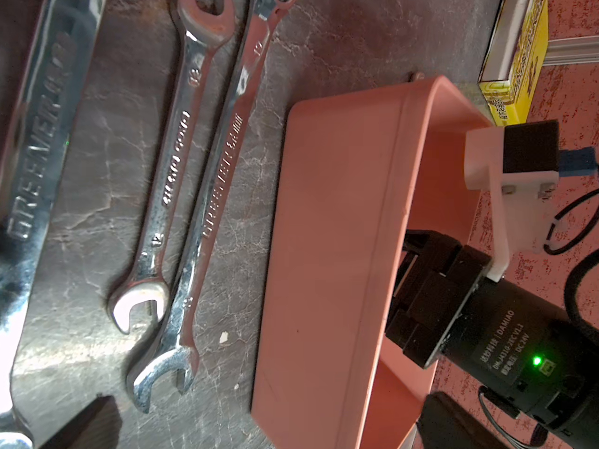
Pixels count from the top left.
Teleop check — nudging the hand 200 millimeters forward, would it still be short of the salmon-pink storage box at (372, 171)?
nope

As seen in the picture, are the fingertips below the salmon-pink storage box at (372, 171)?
yep

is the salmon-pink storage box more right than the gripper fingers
yep

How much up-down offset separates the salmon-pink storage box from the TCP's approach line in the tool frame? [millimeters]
up by 44 millimeters

